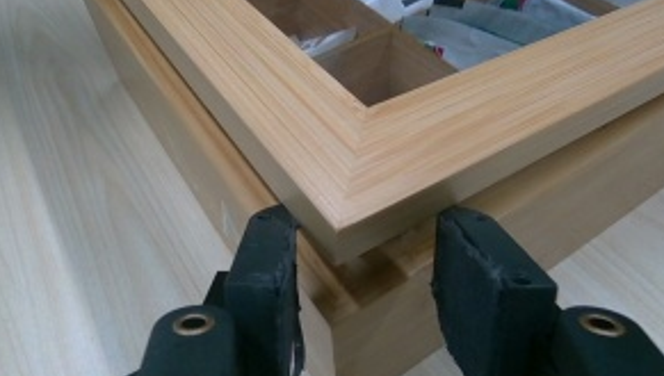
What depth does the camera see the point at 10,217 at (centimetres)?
22.5 cm.
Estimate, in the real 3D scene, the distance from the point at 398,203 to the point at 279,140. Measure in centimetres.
2.6 cm.
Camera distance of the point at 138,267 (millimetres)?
206 mm.
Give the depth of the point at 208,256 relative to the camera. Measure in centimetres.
20.8 cm.
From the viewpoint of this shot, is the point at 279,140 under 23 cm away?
Yes.
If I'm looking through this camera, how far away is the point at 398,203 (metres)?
0.088 m.
